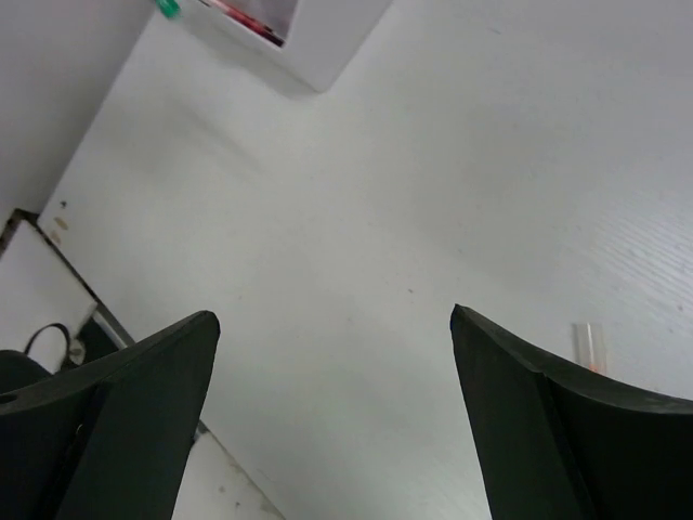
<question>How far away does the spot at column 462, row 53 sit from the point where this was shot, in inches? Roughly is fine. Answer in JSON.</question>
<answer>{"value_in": 13}</answer>
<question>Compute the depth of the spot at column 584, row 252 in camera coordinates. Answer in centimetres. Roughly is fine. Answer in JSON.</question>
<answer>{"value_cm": 29}</answer>
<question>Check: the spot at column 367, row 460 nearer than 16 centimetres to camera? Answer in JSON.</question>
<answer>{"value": false}</answer>
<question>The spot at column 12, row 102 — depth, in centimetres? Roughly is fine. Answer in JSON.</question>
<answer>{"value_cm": 49}</answer>
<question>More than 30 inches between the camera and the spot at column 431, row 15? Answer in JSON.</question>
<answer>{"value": false}</answer>
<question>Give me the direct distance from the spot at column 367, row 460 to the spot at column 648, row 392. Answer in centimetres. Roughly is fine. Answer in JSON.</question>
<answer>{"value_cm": 29}</answer>
